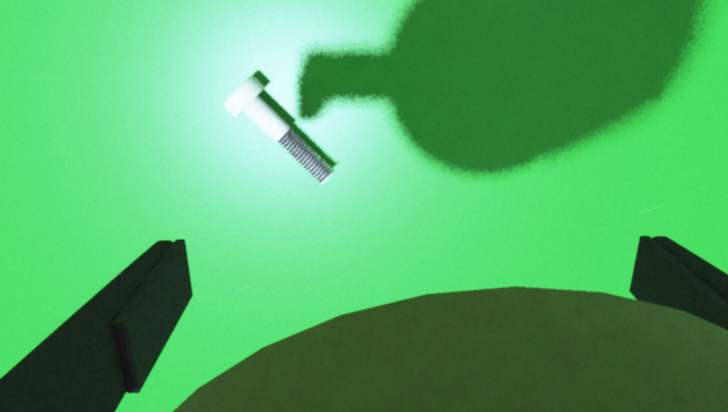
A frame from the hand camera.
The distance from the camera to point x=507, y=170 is 21.5 cm.
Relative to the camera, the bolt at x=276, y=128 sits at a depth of 19.9 cm.
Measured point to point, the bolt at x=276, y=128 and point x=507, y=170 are 8.8 cm apart.
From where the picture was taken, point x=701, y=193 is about 21.7 cm away.
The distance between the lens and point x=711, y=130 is 20.9 cm.
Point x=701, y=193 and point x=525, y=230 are 7.0 cm apart.
